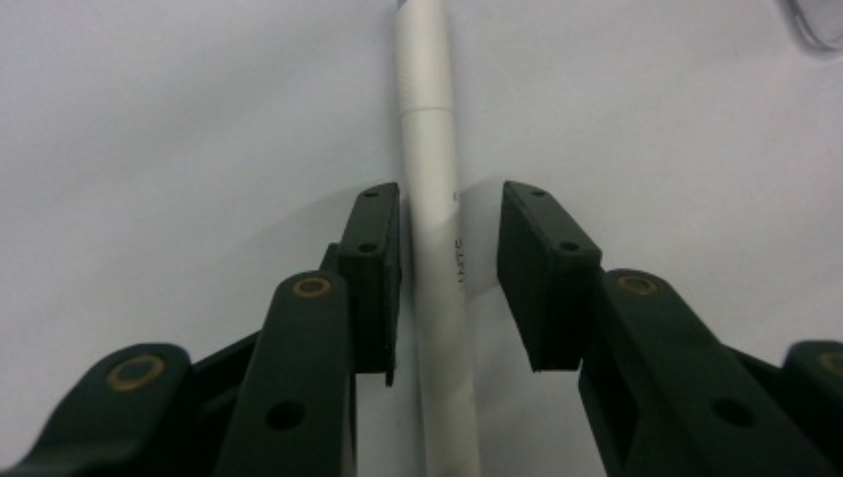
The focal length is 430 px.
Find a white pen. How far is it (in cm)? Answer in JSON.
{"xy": [428, 199], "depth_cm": 10.3}
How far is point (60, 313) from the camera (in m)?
0.115
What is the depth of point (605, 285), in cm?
7.3
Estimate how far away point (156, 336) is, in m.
0.115
